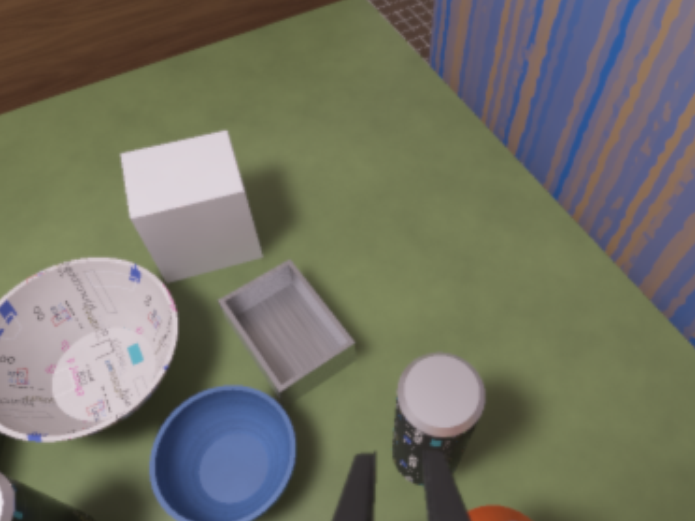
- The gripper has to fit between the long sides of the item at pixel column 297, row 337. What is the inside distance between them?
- 6.1 cm.
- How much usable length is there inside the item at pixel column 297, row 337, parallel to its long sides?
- 9.0 cm.
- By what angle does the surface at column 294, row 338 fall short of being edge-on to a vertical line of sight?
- 90 deg.
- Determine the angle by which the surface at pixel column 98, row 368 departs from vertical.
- 90 deg.
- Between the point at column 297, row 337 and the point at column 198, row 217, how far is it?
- 12.9 cm.
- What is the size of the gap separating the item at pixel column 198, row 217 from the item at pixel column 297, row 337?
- 3.7 cm.
